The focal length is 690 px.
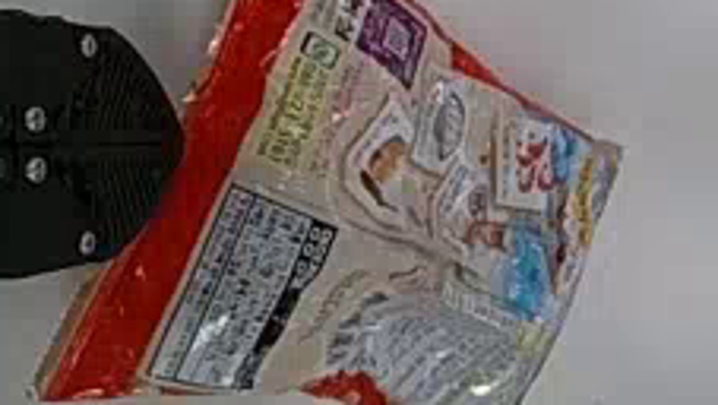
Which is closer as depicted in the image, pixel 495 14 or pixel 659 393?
pixel 495 14

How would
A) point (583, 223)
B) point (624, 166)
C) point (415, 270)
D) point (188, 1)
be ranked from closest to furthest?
point (188, 1) < point (415, 270) < point (583, 223) < point (624, 166)

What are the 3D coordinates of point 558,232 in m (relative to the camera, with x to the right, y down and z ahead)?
(0.096, 0.014, 0.329)

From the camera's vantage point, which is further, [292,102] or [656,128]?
[656,128]

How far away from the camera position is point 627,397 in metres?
0.45

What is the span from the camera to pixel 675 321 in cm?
47.0

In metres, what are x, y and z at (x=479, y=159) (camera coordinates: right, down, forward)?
(0.052, -0.019, 0.294)

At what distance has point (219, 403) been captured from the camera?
275 millimetres

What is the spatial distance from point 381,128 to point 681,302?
1.023 ft

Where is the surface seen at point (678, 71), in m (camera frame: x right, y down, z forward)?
(0.199, -0.082, 0.414)

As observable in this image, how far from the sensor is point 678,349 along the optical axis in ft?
1.57

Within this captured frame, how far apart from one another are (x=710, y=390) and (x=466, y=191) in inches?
13.65

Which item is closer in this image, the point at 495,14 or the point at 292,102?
the point at 292,102

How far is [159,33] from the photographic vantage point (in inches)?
8.99

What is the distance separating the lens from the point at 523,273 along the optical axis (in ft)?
1.05

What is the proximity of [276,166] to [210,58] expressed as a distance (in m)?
0.04

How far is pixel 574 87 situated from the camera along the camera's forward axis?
0.36 meters

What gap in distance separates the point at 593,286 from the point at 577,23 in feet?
0.51

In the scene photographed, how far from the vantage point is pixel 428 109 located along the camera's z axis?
0.900 feet

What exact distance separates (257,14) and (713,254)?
397 millimetres

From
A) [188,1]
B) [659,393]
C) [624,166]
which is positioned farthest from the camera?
[659,393]

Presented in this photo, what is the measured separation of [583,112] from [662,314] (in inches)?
6.85

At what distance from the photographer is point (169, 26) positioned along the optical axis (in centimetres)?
22.9
